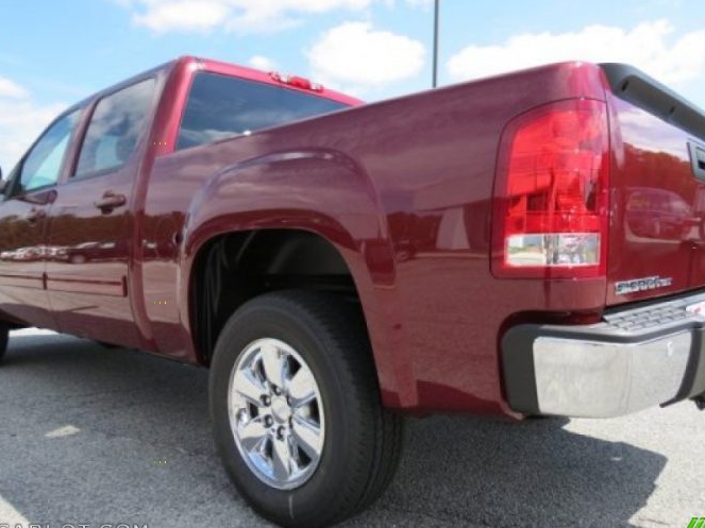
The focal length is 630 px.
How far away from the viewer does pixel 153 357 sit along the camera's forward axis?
5413 mm

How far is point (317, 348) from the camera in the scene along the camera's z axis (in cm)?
212

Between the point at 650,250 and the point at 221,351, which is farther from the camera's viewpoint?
the point at 221,351

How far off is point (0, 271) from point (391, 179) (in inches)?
141

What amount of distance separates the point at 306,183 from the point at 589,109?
0.95m

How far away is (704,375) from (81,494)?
237cm

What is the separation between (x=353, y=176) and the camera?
205cm

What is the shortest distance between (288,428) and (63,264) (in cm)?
204

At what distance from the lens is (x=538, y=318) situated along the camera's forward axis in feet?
5.59

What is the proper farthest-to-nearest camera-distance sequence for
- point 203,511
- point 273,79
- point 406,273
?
point 273,79, point 203,511, point 406,273

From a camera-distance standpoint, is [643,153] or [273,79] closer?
[643,153]

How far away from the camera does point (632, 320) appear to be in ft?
5.89

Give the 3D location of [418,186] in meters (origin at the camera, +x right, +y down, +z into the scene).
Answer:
(0.20, -0.23, 1.87)

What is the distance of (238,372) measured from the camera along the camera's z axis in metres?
2.45

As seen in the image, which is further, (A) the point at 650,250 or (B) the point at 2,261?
(B) the point at 2,261

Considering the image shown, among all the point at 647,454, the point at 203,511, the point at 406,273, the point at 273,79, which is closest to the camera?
the point at 406,273

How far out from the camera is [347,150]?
6.83 feet

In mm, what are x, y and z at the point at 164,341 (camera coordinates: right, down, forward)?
(-871, 359, 2943)

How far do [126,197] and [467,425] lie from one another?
217cm

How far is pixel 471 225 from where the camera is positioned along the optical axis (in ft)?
5.77

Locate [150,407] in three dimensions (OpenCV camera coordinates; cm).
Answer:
(-123, 87, 388)

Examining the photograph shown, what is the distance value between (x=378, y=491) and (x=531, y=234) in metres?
1.06

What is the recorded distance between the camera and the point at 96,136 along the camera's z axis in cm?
379
